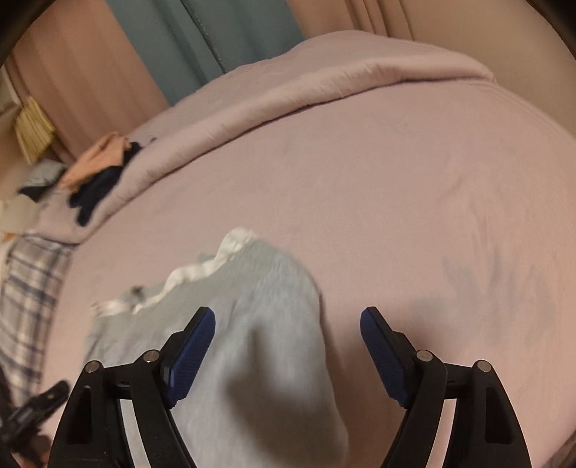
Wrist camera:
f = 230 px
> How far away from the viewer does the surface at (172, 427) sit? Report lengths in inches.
It's about 1.5 inches away.
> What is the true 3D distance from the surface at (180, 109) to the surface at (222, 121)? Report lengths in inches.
About 22.3 inches.
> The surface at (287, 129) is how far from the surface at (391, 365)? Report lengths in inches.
17.8 inches
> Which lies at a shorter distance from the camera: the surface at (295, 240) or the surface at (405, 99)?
The surface at (295, 240), it seems.
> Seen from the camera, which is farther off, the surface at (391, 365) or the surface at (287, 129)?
That's the surface at (287, 129).
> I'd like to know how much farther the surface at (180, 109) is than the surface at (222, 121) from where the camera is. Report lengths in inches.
14.2 inches behind.
